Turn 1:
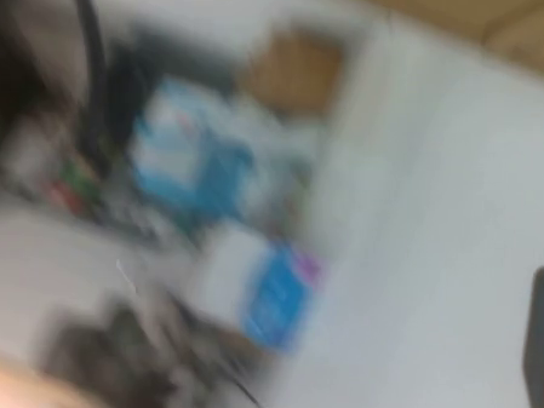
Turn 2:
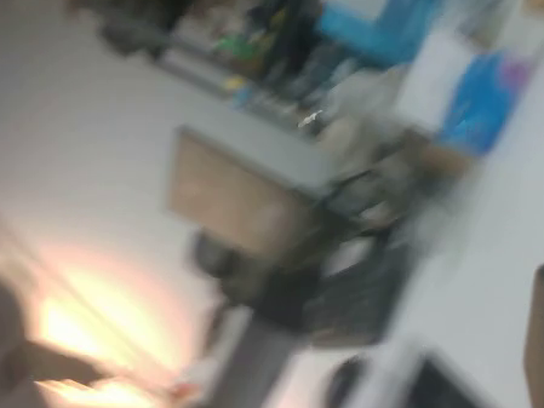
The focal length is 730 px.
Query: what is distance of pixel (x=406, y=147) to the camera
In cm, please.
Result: 119.0
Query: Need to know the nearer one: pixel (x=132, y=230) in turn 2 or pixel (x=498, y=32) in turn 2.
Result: pixel (x=498, y=32) in turn 2
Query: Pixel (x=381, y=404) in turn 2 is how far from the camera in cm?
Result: 101.4
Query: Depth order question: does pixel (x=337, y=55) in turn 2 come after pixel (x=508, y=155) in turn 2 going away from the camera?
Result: Yep.
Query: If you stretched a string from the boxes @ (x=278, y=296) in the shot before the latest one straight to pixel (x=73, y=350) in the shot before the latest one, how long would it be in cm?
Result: 164.3
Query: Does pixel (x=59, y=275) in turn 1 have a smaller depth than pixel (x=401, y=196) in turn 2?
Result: Nope.
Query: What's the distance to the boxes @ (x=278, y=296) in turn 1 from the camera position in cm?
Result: 98.1
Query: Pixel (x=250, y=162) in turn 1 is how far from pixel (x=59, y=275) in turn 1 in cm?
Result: 178.6
